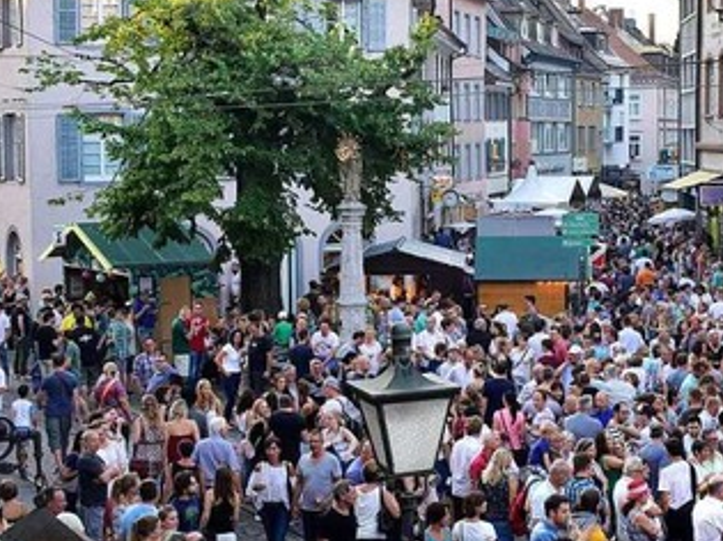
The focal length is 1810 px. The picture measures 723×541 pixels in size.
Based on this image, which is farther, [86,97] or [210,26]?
[86,97]

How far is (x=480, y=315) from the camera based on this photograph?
102 feet

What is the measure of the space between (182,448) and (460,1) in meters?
47.1

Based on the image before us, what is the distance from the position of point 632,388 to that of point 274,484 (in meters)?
5.74

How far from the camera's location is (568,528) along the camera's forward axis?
529 inches

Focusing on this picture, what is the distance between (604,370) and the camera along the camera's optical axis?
20.9 metres

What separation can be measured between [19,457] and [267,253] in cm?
1353

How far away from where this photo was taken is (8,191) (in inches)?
1761

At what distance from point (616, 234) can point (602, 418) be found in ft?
142

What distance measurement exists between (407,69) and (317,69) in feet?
5.84

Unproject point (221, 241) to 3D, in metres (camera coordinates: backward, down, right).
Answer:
(-35.46, -0.56, -2.73)

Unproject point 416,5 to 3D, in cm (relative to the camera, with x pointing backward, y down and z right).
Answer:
(-4792, -700, 146)

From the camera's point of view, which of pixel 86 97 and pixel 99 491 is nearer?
pixel 99 491

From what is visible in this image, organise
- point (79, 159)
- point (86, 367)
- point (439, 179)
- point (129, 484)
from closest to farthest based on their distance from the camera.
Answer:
point (129, 484), point (86, 367), point (79, 159), point (439, 179)

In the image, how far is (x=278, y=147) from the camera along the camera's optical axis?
33761 millimetres

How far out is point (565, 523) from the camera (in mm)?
13439

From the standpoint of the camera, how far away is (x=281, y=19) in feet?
111

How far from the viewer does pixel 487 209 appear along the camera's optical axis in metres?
66.1

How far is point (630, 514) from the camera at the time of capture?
14.6 meters

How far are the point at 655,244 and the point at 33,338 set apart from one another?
93.0 ft

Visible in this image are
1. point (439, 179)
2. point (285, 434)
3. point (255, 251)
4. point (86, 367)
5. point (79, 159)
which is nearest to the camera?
point (285, 434)

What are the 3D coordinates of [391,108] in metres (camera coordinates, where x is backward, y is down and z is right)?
(-33.51, -2.99, 0.55)

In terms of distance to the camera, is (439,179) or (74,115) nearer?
(74,115)
